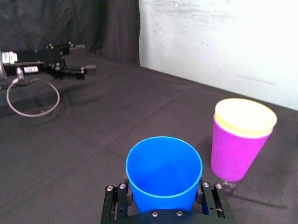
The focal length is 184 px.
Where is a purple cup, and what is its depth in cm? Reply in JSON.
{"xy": [235, 154], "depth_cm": 20.5}
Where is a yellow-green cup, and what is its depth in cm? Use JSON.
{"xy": [245, 116], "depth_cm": 20.0}
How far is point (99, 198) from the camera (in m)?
0.219
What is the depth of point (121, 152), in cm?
28.7
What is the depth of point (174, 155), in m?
0.173
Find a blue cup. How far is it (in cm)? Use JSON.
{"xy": [163, 170], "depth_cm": 18.2}
